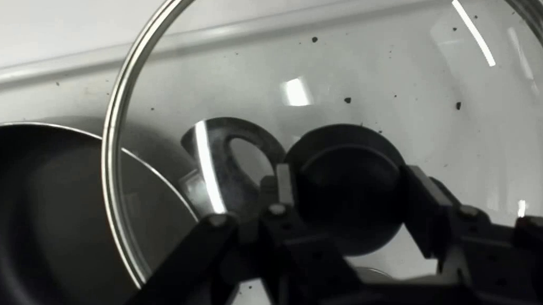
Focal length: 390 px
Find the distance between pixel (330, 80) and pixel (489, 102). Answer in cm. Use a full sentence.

The 3D distance between pixel (330, 80) and pixel (489, 102) comes to 14.5 cm.

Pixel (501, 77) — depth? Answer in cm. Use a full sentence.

From where the picture was taken, pixel (501, 77) is about 34.3 cm away.

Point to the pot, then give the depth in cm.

(16, 230), 37.1 cm

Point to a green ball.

I can't find the green ball in this picture.

